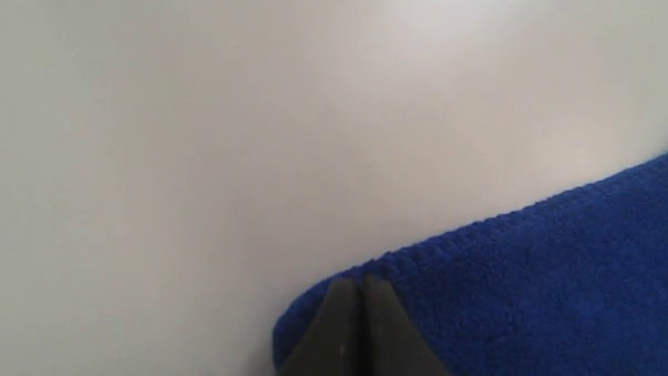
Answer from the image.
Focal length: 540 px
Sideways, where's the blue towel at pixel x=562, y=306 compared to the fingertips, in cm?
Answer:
Something like 5.1 cm to the right.
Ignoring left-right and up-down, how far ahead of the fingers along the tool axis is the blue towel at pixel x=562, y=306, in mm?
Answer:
The blue towel at pixel x=562, y=306: 18 mm.
